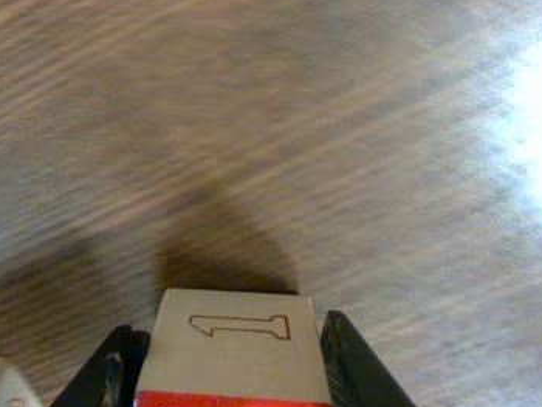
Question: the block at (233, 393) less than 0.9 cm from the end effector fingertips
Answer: Nope

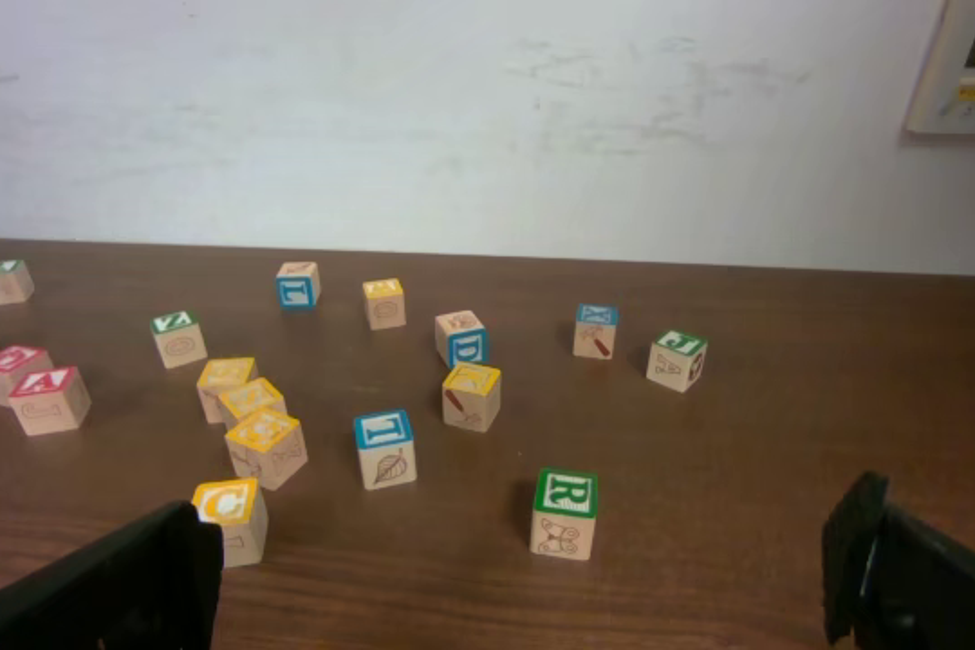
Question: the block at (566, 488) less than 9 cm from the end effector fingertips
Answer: Nope

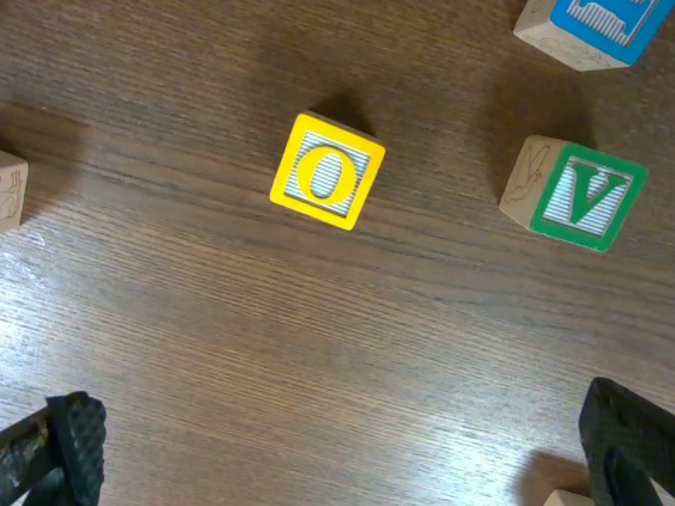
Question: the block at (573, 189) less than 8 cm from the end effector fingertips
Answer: Nope

